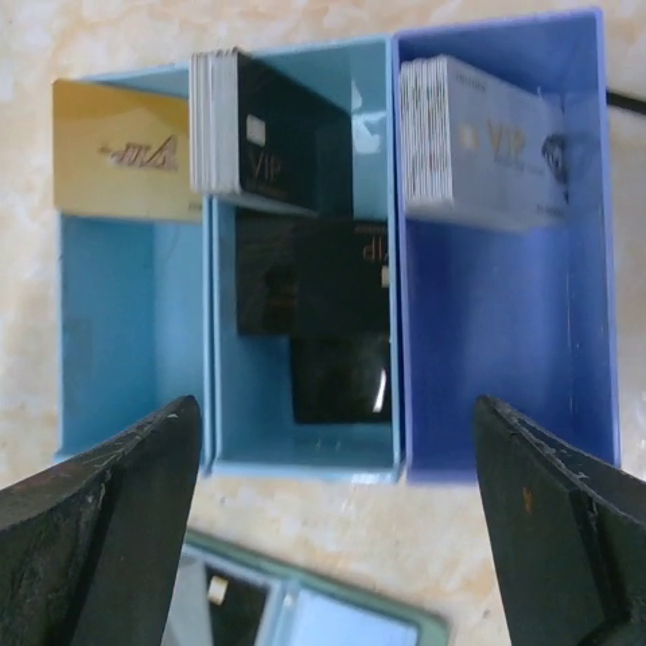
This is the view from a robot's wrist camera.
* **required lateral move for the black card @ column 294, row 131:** left
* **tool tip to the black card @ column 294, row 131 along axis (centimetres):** 14.2
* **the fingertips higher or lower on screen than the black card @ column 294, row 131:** lower
